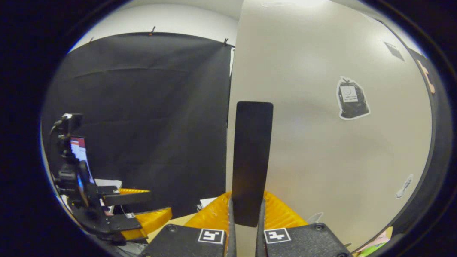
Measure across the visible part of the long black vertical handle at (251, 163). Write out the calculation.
Actual span ≈ 3.4 cm
Edge pixels: (233, 162), (268, 165)
Apparent span = sqrt((268 - 233)^2 + (165 - 162)^2) = 35 px
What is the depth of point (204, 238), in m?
0.06
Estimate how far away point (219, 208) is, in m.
0.11
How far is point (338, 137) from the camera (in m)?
0.12
